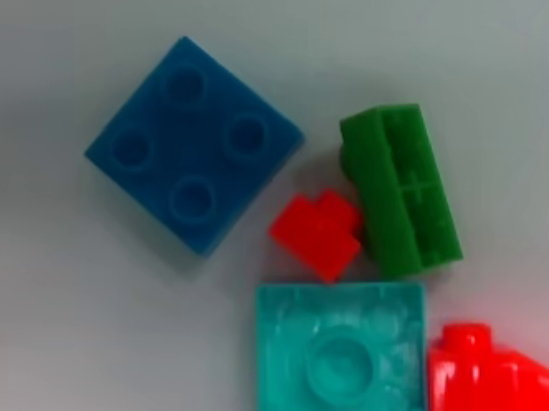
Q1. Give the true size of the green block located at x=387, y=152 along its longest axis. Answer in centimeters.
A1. 3.0 centimeters

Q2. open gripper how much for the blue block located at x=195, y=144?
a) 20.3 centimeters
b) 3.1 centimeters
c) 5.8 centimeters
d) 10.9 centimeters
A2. b

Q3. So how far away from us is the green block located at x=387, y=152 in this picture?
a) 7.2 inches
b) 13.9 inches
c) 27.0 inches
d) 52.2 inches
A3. a

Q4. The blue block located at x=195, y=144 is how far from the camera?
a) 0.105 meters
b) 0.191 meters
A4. b

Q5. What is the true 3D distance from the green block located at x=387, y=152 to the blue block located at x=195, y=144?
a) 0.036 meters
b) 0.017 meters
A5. a

